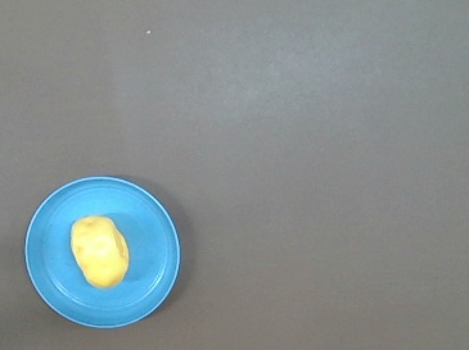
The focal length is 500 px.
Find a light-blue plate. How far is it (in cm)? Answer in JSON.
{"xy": [138, 214], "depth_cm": 63.4}
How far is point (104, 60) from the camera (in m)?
0.616
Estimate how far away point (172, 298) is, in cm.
65.9
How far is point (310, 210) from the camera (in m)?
0.637
